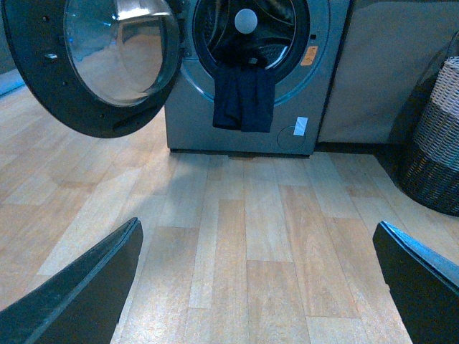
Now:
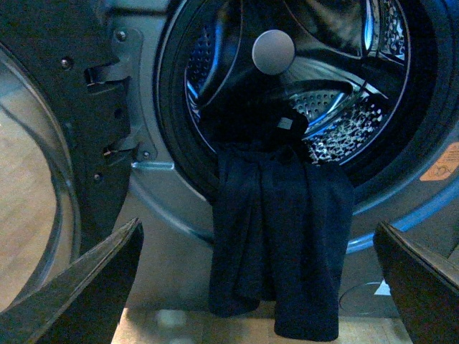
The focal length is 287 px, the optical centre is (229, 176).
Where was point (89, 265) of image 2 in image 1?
on the gripper
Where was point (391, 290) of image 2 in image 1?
on the gripper
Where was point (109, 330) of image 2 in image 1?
on the gripper
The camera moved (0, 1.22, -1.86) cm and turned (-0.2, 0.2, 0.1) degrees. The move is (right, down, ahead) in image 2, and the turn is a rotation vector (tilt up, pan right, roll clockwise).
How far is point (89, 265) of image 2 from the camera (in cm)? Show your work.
In image 1: it moves with the camera, so can't triangulate
Depth by eye ≈ 7.2 cm
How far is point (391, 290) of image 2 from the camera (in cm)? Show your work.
In image 1: it moves with the camera, so can't triangulate
Depth by eye ≈ 8.8 cm
